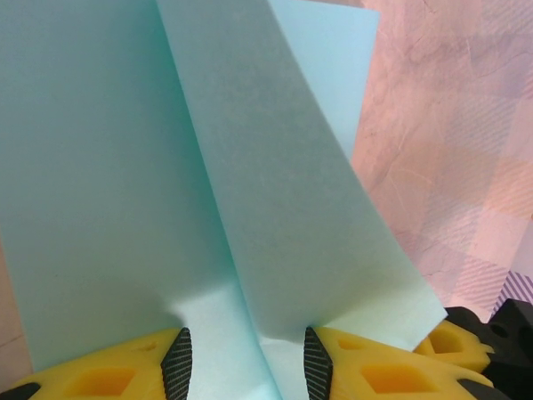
Relative to the gripper, the paper @ (117,242) is on the left.
In the end effector frame, the vertical misalignment between the approach axis and the paper @ (117,242) is 0.04 metres up.
The photo places the paper @ (117,242) at a depth of 0.07 metres.
